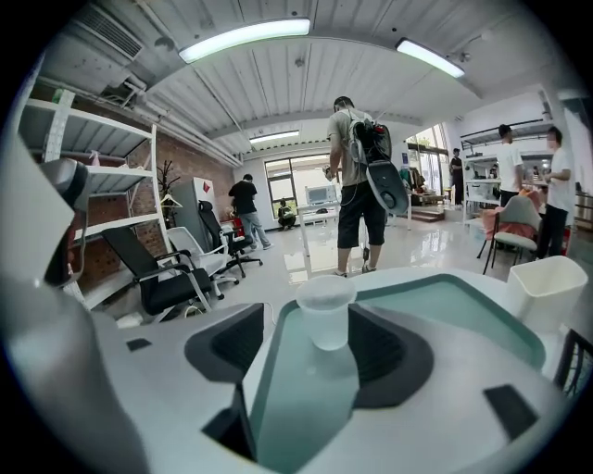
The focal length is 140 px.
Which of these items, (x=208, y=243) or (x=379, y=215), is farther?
(x=208, y=243)

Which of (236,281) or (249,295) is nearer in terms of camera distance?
(249,295)

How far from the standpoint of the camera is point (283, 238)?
3.702m

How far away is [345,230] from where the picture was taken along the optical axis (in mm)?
1230

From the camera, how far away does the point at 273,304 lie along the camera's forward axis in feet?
4.108

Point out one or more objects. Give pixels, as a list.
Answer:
- backpack (390, 188)

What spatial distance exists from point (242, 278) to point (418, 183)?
6.729 m

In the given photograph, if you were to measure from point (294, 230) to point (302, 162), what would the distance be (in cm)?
242.3

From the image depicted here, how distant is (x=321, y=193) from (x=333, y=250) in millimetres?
998

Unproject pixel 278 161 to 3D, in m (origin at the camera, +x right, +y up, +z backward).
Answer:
(-0.801, 2.586, -4.504)

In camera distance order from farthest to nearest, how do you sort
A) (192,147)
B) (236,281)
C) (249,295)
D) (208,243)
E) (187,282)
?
(192,147)
(208,243)
(236,281)
(249,295)
(187,282)

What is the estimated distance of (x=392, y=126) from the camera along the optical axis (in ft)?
9.952

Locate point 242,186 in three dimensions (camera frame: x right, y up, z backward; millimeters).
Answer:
(-1147, 952, -2508)

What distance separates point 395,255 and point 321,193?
1430 millimetres

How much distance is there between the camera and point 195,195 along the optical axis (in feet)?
5.782

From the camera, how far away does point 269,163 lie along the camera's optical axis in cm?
450.3

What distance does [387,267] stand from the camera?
153.3 cm

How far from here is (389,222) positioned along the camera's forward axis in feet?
11.174
